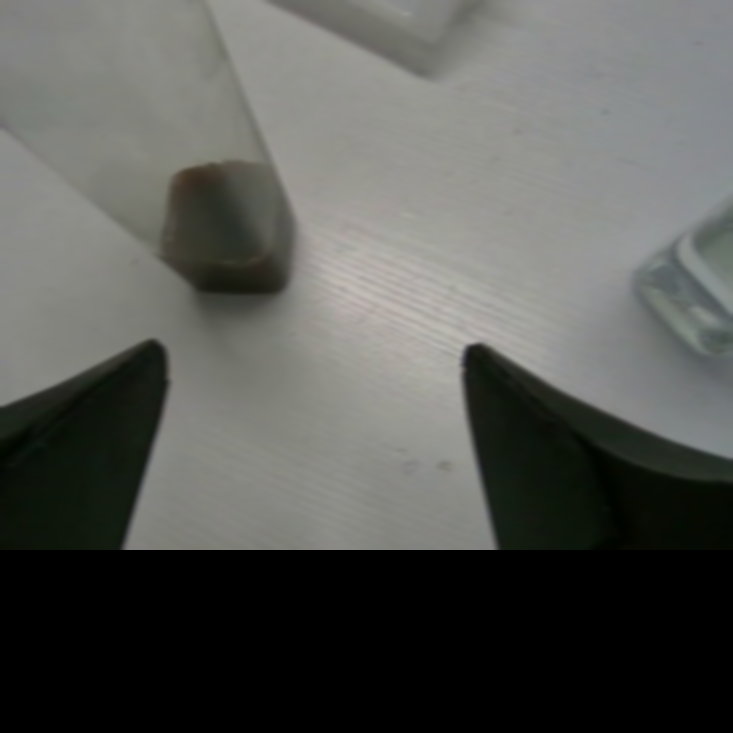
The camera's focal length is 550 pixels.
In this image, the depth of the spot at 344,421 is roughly 258 mm.
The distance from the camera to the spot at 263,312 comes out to 276 mm.
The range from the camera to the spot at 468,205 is 290 mm.
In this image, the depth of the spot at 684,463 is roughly 72 mm.
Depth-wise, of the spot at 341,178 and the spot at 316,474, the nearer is the spot at 316,474.
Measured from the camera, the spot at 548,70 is 314 mm away.
